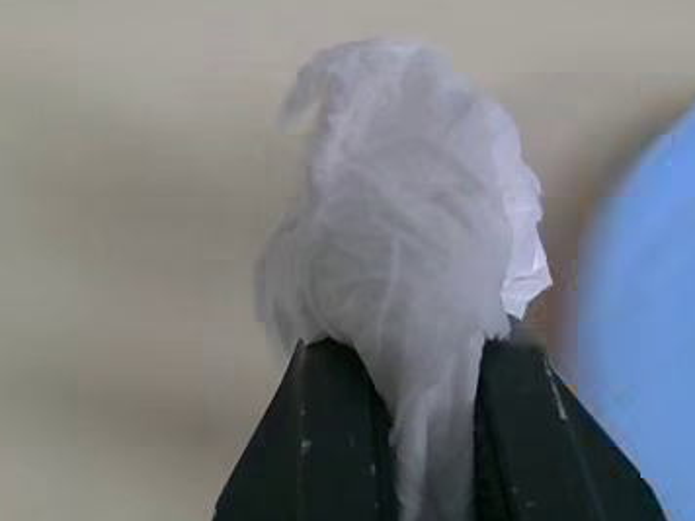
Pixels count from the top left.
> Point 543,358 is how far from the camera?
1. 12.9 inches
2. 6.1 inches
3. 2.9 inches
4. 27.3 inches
3
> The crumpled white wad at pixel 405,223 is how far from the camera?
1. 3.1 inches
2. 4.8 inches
1
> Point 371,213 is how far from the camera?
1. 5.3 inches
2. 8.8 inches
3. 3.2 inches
3
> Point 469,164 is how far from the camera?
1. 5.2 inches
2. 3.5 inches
2
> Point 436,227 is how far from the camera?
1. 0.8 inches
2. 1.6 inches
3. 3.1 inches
3
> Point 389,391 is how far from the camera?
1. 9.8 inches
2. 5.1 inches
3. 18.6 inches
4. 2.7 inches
4
